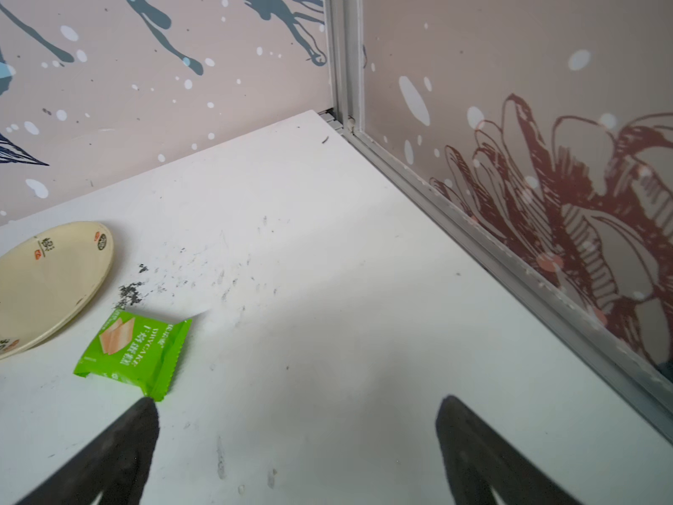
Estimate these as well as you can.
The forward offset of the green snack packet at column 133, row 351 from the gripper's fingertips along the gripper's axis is 9.0 cm.
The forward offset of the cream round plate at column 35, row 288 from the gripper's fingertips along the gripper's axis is 17.9 cm.
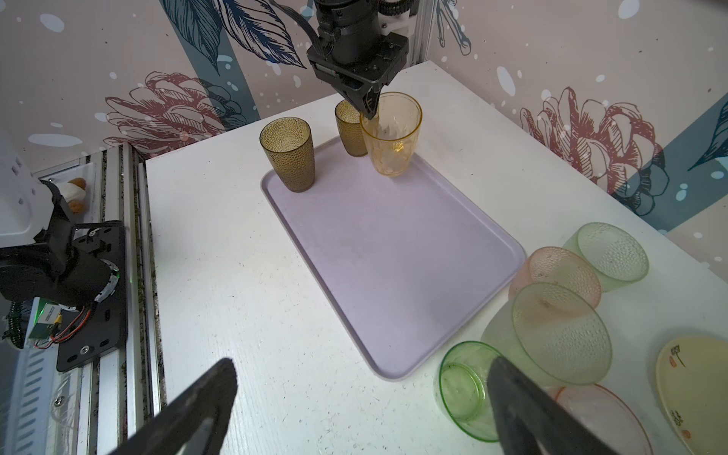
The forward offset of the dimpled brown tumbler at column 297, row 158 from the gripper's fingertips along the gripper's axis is 31.8 cm.
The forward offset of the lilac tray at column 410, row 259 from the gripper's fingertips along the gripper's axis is 25.3 cm.
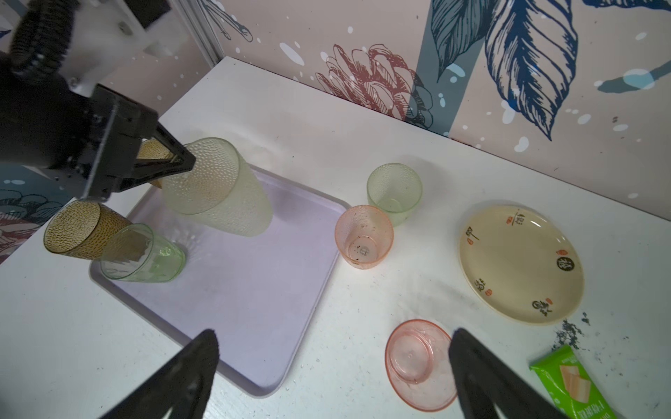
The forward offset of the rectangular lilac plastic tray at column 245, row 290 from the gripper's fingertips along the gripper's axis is 20.4 cm.
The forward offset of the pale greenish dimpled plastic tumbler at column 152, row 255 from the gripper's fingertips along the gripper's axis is 19.4 cm.
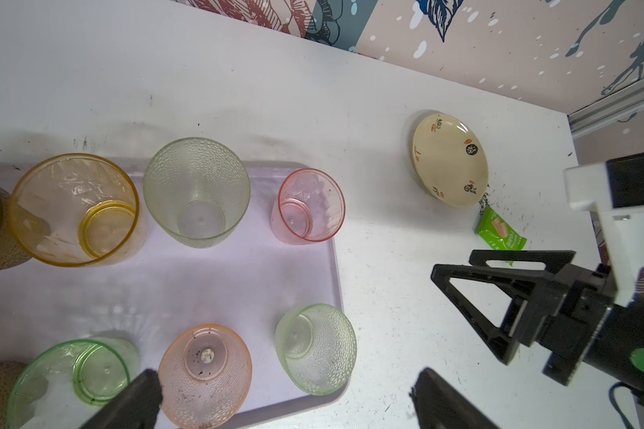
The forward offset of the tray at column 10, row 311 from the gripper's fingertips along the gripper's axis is 13.1 cm.
